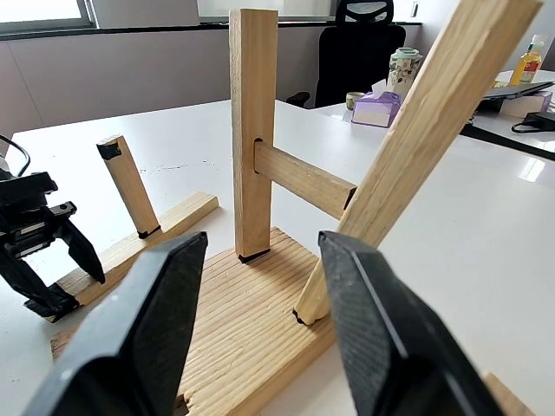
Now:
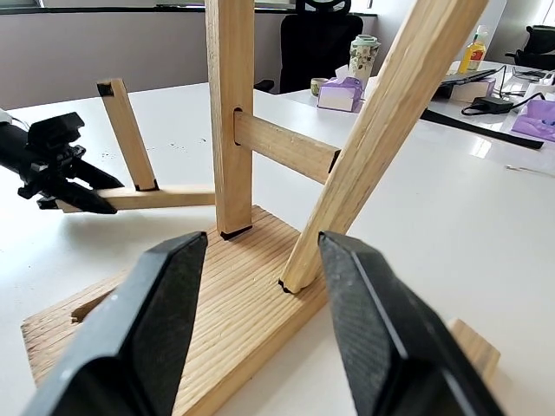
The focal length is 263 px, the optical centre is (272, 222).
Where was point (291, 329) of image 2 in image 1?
[302, 364]
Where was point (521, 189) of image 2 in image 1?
out of view
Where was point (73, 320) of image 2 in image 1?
hidden
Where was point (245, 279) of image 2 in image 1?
[259, 306]
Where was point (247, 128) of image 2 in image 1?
[266, 159]
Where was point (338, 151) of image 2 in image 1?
[354, 189]
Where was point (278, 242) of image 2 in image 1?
[295, 268]
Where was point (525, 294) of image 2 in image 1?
out of view
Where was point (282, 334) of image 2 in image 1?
[291, 368]
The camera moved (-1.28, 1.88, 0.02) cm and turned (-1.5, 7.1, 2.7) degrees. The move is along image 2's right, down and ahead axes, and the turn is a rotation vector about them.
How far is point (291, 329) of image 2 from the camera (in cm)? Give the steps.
Match in image 1: (302, 364)
Lens distortion: small
Corrected for the turn = (302, 364) rotated by (1.5, -7.1, -2.7) degrees = (275, 353)
Disparity in y = 353 − 329 = 24 px
Pixels from centre = 353 − 222 = 131 px
Depth = (focal length × move down − pixels from centre × move ahead) / disparity = (263 × 1.88 − 131 × 0.02) / 24 = (494.44 − 2.62) / 24 = 491.82 / 24 = 20.5 cm
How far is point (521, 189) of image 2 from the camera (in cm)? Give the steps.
Match in image 1: out of view, so can't triangulate
Depth ≈ 39.5 cm
